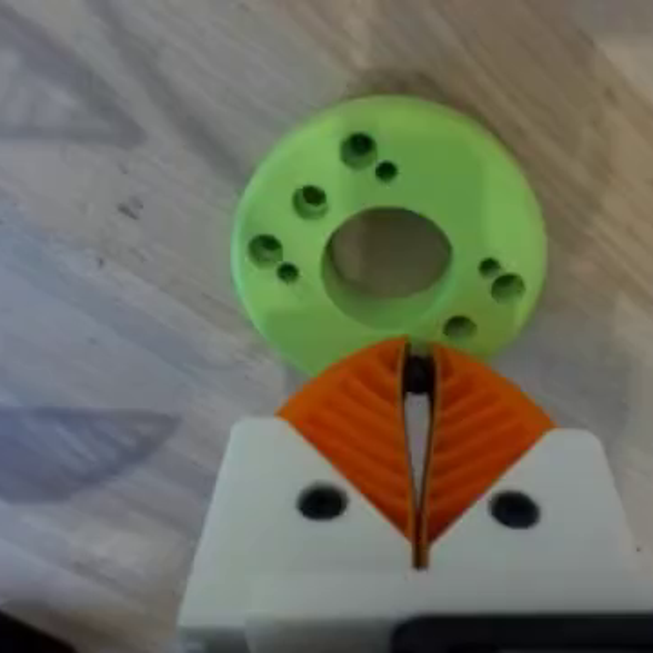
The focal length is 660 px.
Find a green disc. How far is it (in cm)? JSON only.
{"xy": [300, 236], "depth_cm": 19.4}
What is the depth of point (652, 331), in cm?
22.0
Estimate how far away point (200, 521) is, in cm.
26.2
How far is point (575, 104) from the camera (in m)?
0.183
